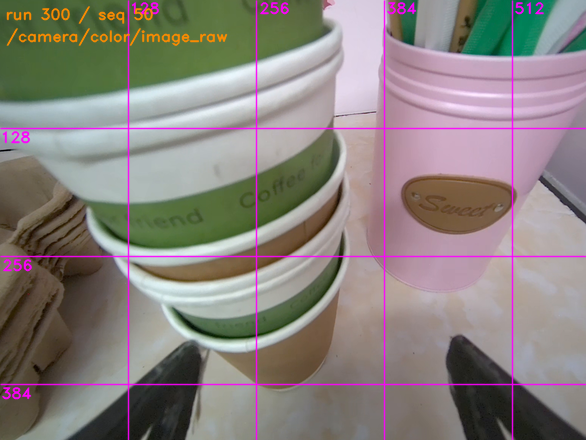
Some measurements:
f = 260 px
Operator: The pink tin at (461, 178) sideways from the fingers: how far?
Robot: Taken left-right from the claw, the pink tin at (461, 178) is located 7.2 centimeters to the right.
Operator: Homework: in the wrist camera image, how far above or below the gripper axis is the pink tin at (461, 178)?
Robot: In the wrist camera image, the vertical offset of the pink tin at (461, 178) from the gripper's pointing line is 4.1 centimeters up.
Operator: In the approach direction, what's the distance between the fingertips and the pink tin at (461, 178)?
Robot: The remaining forward travel before the fingers are even with the pink tin at (461, 178) is 5.9 centimeters.
